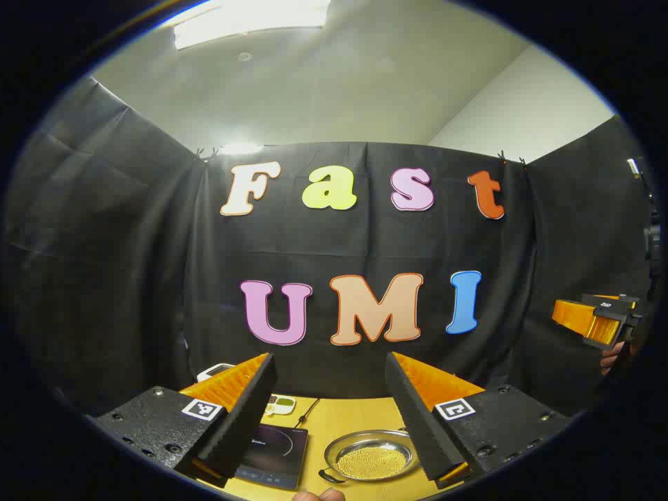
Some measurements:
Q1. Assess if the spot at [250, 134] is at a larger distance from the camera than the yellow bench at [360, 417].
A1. yes

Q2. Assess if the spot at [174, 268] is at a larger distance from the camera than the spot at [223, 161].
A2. no

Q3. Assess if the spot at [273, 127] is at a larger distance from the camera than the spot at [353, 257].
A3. yes

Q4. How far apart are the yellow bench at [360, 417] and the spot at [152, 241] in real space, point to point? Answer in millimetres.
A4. 1152mm

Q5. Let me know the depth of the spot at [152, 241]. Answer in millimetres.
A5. 708mm

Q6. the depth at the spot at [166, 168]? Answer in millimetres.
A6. 770mm

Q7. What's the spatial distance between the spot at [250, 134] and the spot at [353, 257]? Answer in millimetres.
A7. 2182mm

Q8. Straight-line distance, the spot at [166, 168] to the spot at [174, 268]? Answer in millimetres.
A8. 547mm

